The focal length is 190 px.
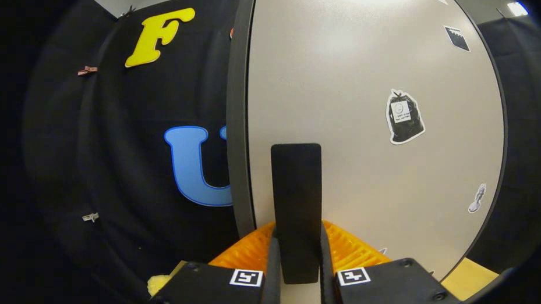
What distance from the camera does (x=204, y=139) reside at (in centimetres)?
57.4

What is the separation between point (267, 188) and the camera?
0.154 meters

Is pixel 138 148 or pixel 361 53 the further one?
pixel 138 148

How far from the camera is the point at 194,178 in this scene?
57.1 centimetres

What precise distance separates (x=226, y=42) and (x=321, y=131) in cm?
63.9

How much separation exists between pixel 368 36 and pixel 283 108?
0.117 metres

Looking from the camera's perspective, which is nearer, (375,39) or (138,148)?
(375,39)

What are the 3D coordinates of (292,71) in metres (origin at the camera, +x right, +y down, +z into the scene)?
(0.016, -0.075, 0.141)

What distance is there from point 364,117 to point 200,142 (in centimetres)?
52.5

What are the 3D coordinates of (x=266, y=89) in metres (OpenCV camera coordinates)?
(-0.004, -0.057, 0.145)

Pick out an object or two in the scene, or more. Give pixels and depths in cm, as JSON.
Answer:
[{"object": "shoe cabinet door", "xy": [366, 115], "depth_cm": 14.1}]

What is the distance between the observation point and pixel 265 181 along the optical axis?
0.154m

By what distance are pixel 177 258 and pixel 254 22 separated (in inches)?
33.51

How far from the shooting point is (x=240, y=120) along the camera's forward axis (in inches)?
6.02

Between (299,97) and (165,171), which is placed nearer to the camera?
(299,97)

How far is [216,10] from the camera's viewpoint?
1.818ft

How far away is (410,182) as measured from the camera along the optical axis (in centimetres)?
14.7

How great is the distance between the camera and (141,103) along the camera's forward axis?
54.4 cm
